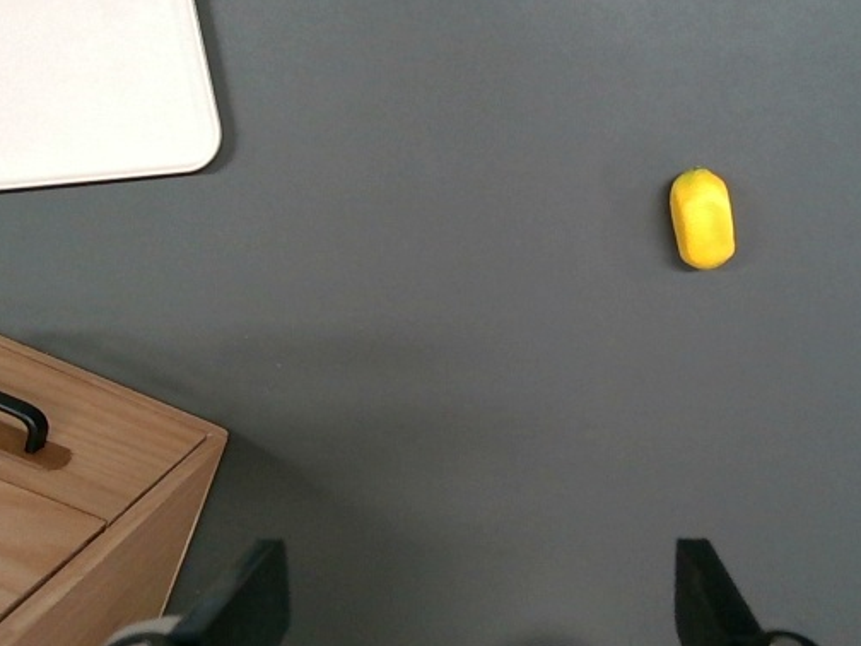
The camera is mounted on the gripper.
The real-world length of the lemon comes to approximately 8.2 cm.
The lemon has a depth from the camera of 51.5 cm.
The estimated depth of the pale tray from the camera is 53.0 cm.
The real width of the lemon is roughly 5.0 cm.
